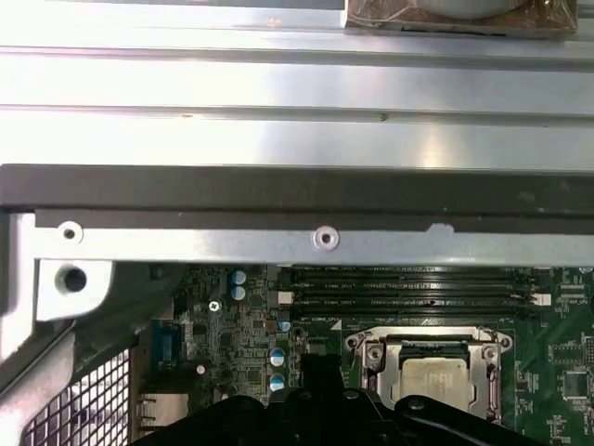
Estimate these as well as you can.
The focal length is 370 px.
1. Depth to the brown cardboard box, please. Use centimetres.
25.0 cm
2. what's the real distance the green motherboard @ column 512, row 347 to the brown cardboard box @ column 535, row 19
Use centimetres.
22.0 cm
